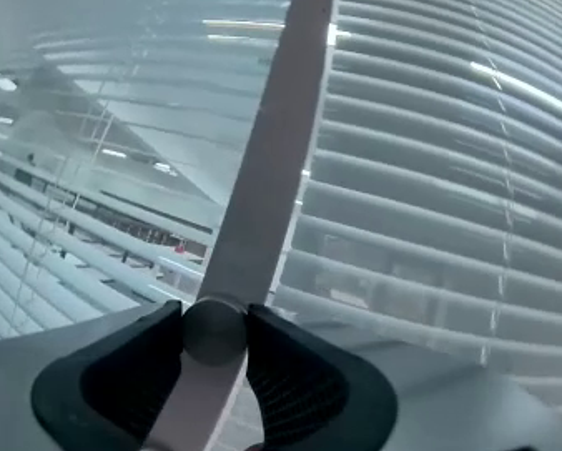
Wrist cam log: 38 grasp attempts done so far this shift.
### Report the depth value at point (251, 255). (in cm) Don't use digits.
twelve centimetres

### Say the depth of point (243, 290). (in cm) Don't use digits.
twelve centimetres

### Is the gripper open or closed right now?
It's nearly closed, with the fingertips on either side of a dark round piece.

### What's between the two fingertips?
a dark round knob-like piece

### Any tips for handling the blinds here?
Touch the slats lightly and don't pull on them, since they're thin and can bend.

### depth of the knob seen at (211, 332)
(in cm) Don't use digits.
eleven centimetres

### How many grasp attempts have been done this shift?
38 grasp attempts have been done so far this shift.

